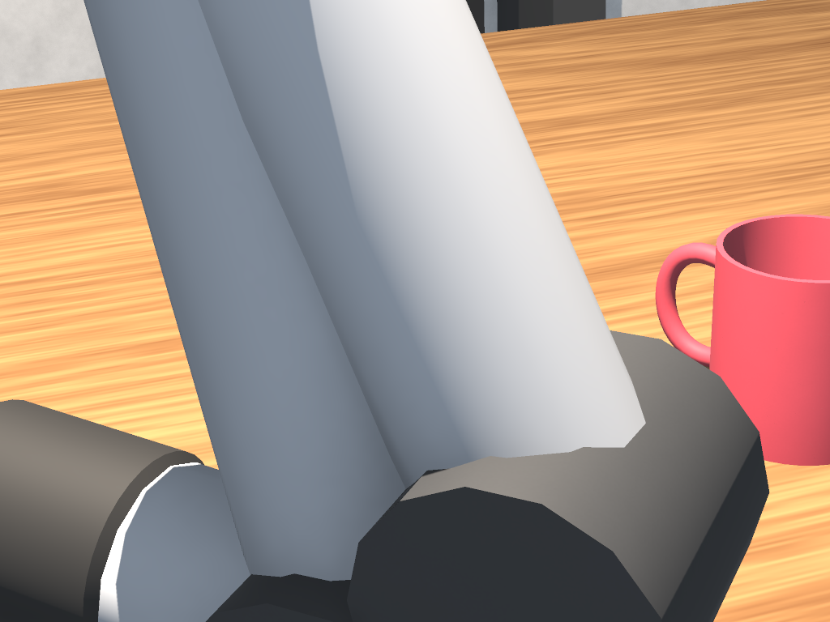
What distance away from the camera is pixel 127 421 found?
0.745 metres

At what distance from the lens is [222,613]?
0.351 metres

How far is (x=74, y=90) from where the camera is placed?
1.295 meters

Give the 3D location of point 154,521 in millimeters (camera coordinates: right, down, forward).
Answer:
(-68, 55, 390)

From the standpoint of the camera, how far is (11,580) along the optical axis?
39.8 cm

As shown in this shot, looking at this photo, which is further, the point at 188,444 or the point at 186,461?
the point at 188,444

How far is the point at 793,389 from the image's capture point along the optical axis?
669 mm

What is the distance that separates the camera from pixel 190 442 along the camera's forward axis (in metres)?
0.723

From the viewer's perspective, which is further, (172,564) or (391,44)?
(172,564)

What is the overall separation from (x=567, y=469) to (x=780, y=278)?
0.363 metres

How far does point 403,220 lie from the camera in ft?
1.009

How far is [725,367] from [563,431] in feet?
1.269

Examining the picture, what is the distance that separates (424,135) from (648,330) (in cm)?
53.0

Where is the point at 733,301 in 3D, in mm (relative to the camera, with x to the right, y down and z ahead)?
(144, -4, 673)

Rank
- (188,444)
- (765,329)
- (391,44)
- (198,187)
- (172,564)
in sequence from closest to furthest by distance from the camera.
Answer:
(391,44) → (198,187) → (172,564) → (765,329) → (188,444)

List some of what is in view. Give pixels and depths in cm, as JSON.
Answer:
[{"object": "mug", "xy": [766, 327], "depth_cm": 66.3}]

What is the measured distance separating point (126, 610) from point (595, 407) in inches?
5.59

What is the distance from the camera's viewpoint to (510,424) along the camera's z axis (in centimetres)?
31.8
